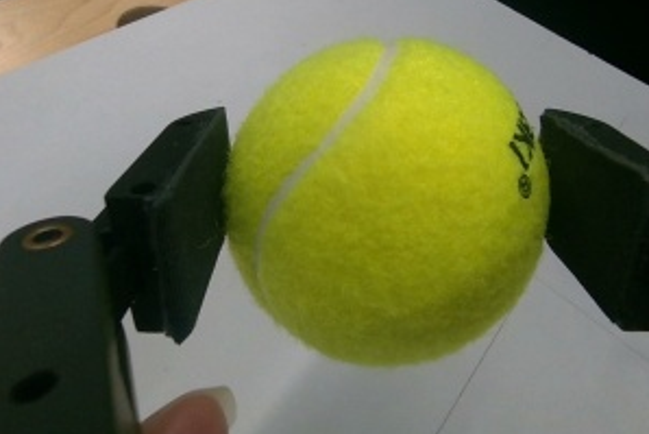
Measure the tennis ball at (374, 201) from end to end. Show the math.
Physical size ≈ 6.6 cm
Edges: (227, 201), (547, 201)
Apparent size = 547 − 227 = 320 px
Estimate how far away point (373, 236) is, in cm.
8.3
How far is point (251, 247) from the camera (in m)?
0.095
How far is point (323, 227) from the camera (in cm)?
8.5
